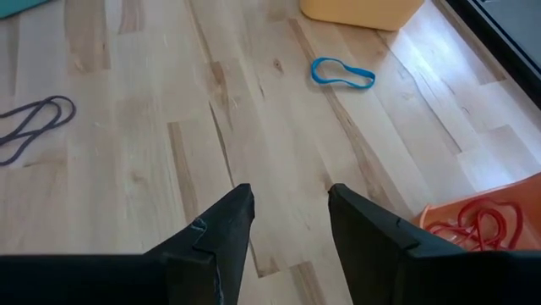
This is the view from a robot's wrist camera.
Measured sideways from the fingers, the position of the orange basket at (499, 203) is 18cm to the right.
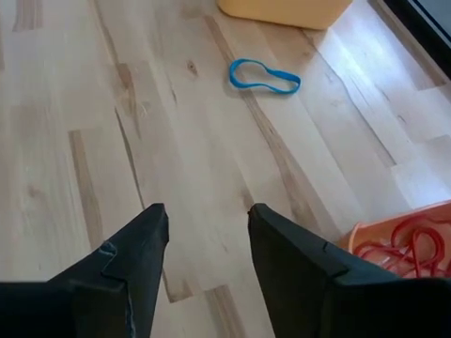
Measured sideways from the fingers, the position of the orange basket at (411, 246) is 16cm to the right.
